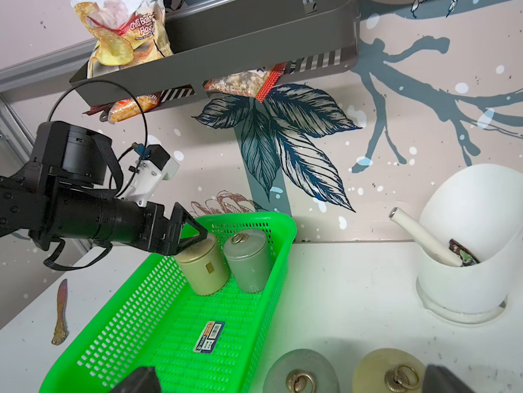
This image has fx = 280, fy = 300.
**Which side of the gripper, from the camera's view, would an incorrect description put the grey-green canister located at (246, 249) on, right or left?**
Right.

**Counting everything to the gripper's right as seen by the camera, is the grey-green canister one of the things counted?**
No.

